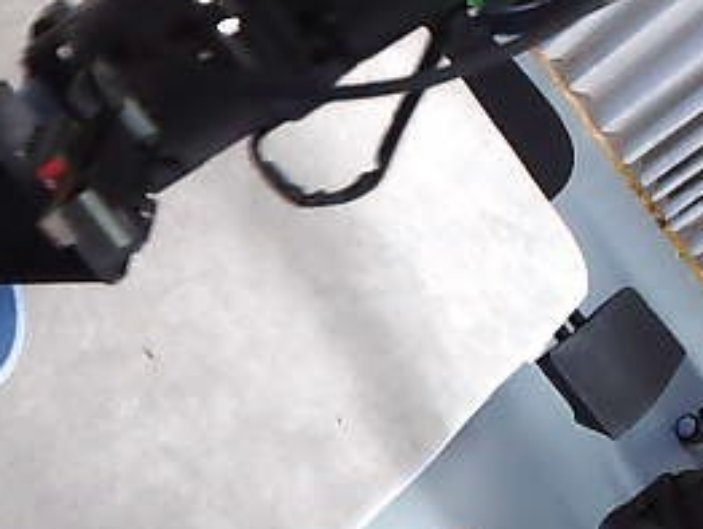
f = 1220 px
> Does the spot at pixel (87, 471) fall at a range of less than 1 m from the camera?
yes
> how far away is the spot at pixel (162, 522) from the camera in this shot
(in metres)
0.509
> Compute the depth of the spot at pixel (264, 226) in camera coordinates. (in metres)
0.678
